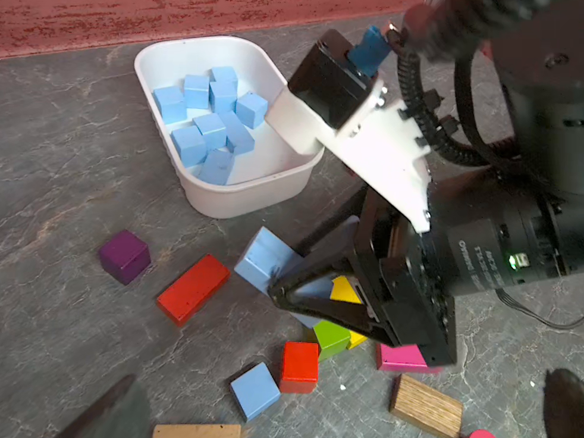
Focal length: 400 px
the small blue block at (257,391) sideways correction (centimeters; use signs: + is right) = -7.1
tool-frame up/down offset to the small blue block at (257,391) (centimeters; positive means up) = -21.2
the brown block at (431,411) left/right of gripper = right
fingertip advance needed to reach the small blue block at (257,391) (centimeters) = 14.9
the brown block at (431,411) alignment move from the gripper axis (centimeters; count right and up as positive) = 7.4, -24.7
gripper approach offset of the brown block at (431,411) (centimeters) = 15.7
